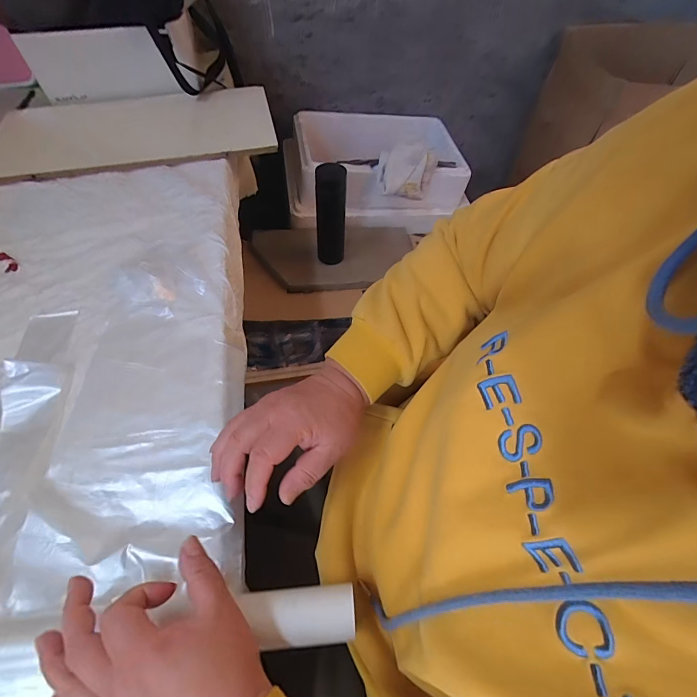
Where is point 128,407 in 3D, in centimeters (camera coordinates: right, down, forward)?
(-24.8, 6.7, 41.8)

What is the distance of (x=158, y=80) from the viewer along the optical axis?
0.687 meters

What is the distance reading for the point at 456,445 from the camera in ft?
0.783

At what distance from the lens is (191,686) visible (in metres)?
0.234

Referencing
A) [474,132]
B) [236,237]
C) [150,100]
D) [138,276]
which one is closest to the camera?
[138,276]

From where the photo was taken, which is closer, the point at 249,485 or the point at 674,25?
the point at 249,485

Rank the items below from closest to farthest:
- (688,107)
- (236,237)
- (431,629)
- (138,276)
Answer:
(688,107), (431,629), (138,276), (236,237)

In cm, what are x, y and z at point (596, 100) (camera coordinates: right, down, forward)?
(61.9, -62.0, 92.8)

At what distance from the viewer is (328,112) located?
0.962 metres

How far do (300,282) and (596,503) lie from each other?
71.7 cm

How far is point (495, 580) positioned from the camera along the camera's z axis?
20.7cm

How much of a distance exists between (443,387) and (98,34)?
2.667 feet

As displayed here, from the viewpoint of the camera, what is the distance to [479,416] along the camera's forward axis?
0.231 m

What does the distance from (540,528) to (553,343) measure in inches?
3.75

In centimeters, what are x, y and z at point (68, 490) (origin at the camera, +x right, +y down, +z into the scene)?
(-27.9, 14.2, 37.1)

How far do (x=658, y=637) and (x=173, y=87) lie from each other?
3.060ft

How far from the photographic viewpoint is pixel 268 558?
48.9 cm

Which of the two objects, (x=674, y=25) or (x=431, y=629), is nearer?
(x=431, y=629)

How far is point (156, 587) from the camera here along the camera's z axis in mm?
279

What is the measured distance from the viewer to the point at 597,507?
17.1cm

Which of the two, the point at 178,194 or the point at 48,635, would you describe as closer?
the point at 48,635

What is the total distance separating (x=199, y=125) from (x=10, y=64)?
1.256 feet

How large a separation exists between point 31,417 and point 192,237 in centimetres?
30.2
